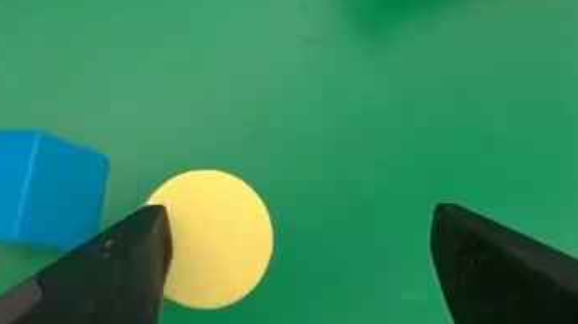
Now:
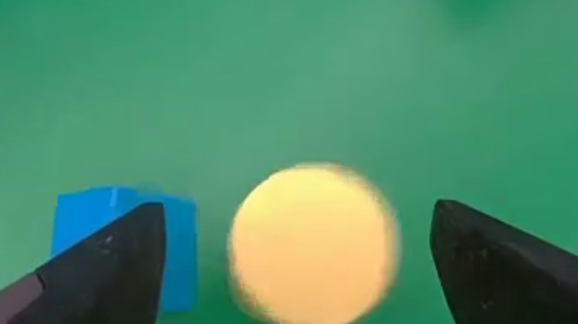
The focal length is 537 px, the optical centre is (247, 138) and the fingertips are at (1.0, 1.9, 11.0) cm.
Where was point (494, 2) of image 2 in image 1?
[395, 23]
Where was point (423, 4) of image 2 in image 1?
[335, 13]
